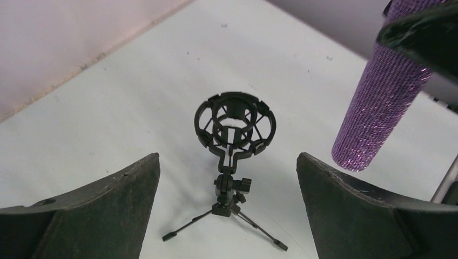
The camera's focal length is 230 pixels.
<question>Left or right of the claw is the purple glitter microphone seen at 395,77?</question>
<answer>right</answer>
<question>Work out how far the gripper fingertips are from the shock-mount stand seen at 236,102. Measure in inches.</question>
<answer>6.1</answer>
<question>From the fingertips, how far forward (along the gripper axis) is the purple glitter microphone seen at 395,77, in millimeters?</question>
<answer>42</answer>
